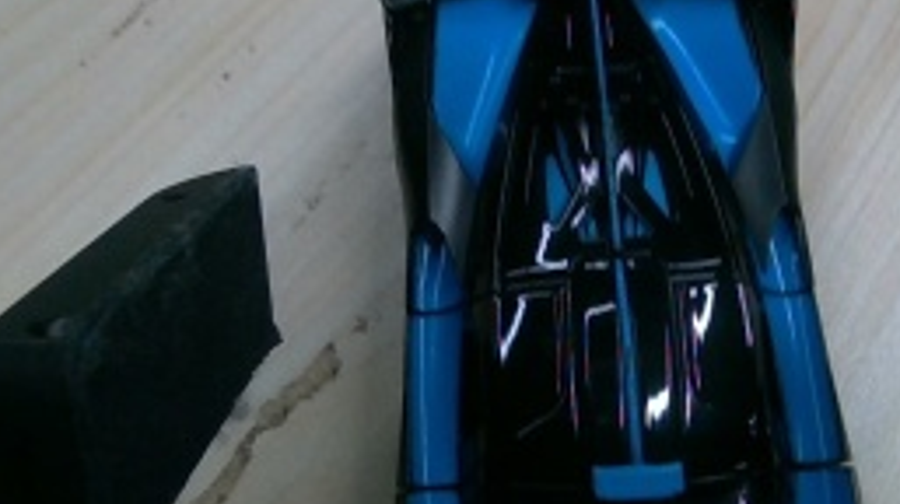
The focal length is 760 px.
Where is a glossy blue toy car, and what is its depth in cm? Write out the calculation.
Position in the image: (628, 439)
Endpoints: (412, 249), (804, 237)
Apparent span = sqrt((804 - 412)^2 + (249 - 237)^2) = 392 px
True span ≈ 5.7 cm
Distance = focal length * true span / apparent span = 760 * 5.7 / 392 = 11.1 cm
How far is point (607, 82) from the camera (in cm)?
11.5
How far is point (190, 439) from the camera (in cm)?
7.6
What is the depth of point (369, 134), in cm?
15.1
